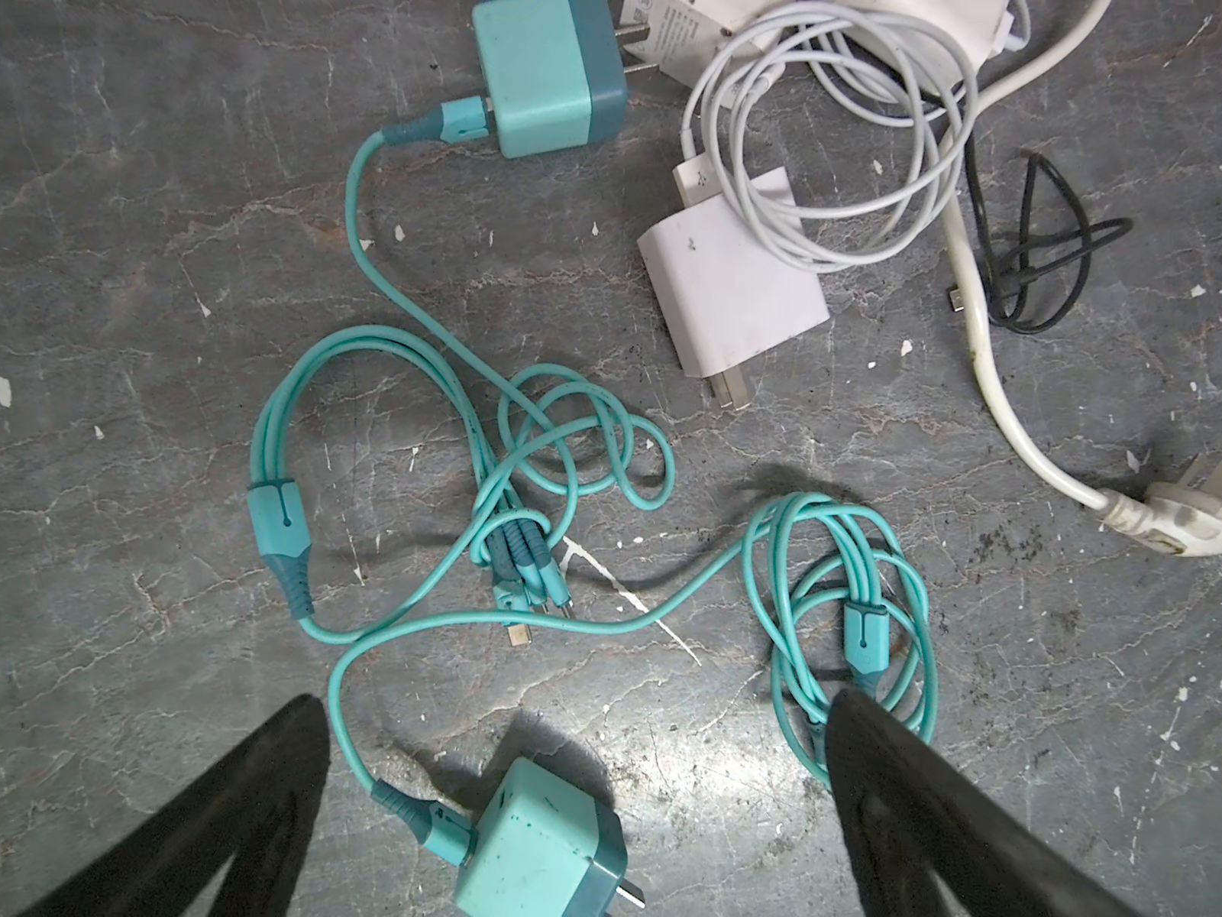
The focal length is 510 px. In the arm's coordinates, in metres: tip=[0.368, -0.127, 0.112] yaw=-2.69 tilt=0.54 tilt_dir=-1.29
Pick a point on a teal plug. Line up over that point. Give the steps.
Teal plug: pixel (546, 43)
Where the gripper would land: (556, 615)
Error right in the image ≈ -0.003 m
Error up in the image ≈ 0.178 m
Image right, in the arm's axes = (cos(yaw), sin(yaw)) = (cos(-2.69), sin(-2.69)) = (-0.900, -0.436)
Image up, in the arm's axes = (-sin(yaw), cos(yaw)) = (0.436, -0.900)
Move = error right * image right + error up * image up = -0.003 * (-0.900, -0.436) + 0.178 * (0.436, -0.900) = (0.080, -0.159) m
Target = tip + move = (0.368, -0.127) + (0.080, -0.159) = (0.448, -0.286) m
Distance to move = sqrt(0.080^2 + (-0.159)^2) = 0.178 m
Already lined up (within 0.02 m)? 0.178 >= 0.02, so no
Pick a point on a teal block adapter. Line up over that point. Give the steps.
Teal block adapter: pixel (541, 857)
Where the gripper would land: (556, 615)
Error right in the image ≈ -0.005 m
Error up in the image ≈ -0.071 m
Image right, in the arm's axes = (cos(yaw), sin(yaw)) = (cos(-2.69), sin(-2.69)) = (-0.900, -0.436)
Image up, in the arm's axes = (-sin(yaw), cos(yaw)) = (0.436, -0.900)
Move = error right * image right + error up * image up = -0.005 * (-0.900, -0.436) + (-0.071) * (0.436, -0.900) = (-0.026, 0.066) m
Target = tip + move = (0.368, -0.127) + (-0.026, 0.066) = (0.342, -0.061) m
Distance to move = sqrt((-0.026)^2 + 0.066^2) = 0.071 m
Already lined up (within 0.02 m)? 0.071 >= 0.02, so no
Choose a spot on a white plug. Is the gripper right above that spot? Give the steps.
White plug: pixel (1188, 520)
Where the gripper would land: (556, 615)
Error right in the image ≈ 0.240 m
Error up in the image ≈ 0.026 m
Image right, in the arm's axes = (cos(yaw), sin(yaw)) = (cos(-2.69), sin(-2.69)) = (-0.900, -0.436)
Image up, in the arm's axes = (-sin(yaw), cos(yaw)) = (0.436, -0.900)
Move = error right * image right + error up * image up = 0.240 * (-0.900, -0.436) + 0.026 * (0.436, -0.900) = (-0.205, -0.128) m
Target = tip + move = (0.368, -0.127) + (-0.205, -0.128) = (0.163, -0.255) m
Distance to move = sqrt((-0.205)^2 + (-0.128)^2) = 0.242 m
Lined up (within 0.02 m)? 0.242 >= 0.02, so no
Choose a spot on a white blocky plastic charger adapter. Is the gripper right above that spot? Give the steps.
White blocky plastic charger adapter: pixel (735, 300)
Where the gripper would land: (556, 615)
Error right in the image ≈ 0.058 m
Error up in the image ≈ 0.097 m
Image right, in the arm's axes = (cos(yaw), sin(yaw)) = (cos(-2.69), sin(-2.69)) = (-0.900, -0.436)
Image up, in the arm's axes = (-sin(yaw), cos(yaw)) = (0.436, -0.900)
Move = error right * image right + error up * image up = 0.058 * (-0.900, -0.436) + 0.097 * (0.436, -0.900) = (-0.010, -0.113) m
Target = tip + move = (0.368, -0.127) + (-0.010, -0.113) = (0.358, -0.240) m
Distance to move = sqrt((-0.010)^2 + (-0.113)^2) = 0.113 m
Lined up (within 0.02 m)? 0.113 >= 0.02, so no
